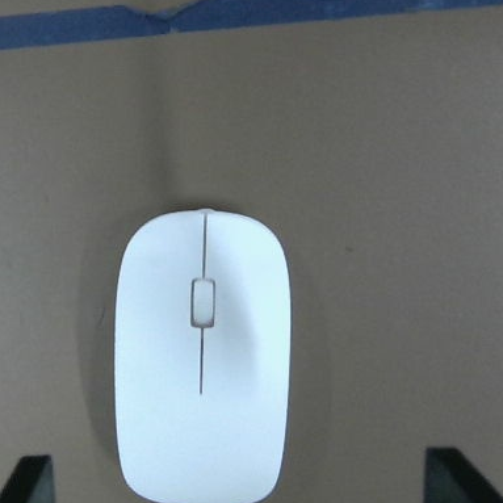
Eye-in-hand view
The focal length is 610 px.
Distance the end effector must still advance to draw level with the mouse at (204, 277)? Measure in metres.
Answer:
0.045 m
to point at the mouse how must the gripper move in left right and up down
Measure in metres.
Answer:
0.007 m left, 0.042 m up
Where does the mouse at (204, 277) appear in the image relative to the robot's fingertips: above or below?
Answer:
above
